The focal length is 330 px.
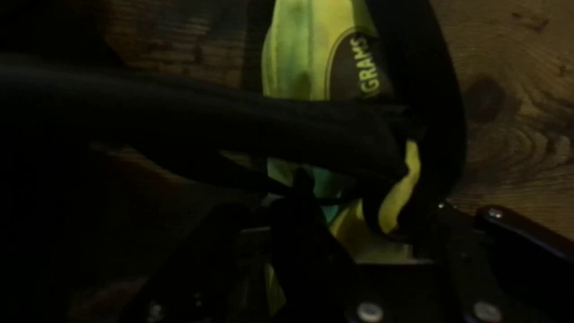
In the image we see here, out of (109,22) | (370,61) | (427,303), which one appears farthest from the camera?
(109,22)

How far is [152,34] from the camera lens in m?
0.158

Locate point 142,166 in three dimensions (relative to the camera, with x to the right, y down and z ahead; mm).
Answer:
(-75, 2, 170)

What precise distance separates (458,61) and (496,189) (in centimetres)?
8.1

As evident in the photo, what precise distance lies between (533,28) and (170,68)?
0.195m

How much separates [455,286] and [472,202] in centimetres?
14.2

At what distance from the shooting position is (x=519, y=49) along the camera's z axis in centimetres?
18.2

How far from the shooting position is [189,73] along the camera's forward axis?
16.3 cm

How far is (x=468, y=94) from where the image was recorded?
184 mm

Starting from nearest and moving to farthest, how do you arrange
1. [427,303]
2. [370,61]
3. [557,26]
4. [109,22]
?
[427,303]
[370,61]
[109,22]
[557,26]

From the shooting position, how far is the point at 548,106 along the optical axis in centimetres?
19.1

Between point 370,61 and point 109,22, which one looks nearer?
point 370,61

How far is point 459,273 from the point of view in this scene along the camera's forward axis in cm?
8.0

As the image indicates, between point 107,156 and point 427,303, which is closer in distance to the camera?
point 427,303

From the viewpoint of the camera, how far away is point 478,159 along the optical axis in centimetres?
19.3

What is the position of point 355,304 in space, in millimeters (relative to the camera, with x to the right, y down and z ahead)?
(14, 30, 70)

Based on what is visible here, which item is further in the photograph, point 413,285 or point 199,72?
point 199,72

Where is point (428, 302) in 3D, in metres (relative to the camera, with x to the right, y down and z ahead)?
(0.034, 0.034, 0.079)

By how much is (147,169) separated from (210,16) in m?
0.083

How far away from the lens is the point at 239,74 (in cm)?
16.6

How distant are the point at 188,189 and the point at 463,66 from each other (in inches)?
6.43

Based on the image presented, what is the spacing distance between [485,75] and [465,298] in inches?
5.99

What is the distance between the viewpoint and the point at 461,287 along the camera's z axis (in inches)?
2.99
